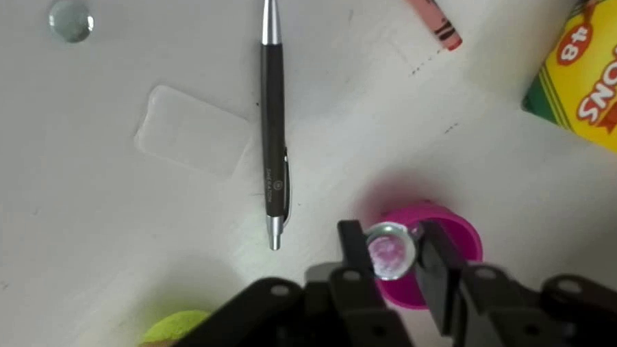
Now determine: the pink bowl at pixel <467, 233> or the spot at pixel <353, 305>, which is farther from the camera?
the pink bowl at pixel <467, 233>
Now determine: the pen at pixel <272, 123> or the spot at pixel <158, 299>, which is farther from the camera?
the spot at pixel <158, 299>
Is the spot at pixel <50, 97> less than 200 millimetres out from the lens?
no
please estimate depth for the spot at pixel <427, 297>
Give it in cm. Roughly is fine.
roughly 16 centimetres
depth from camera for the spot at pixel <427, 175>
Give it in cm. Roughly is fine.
roughly 28 centimetres
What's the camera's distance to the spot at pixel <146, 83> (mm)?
roughly 246 millimetres
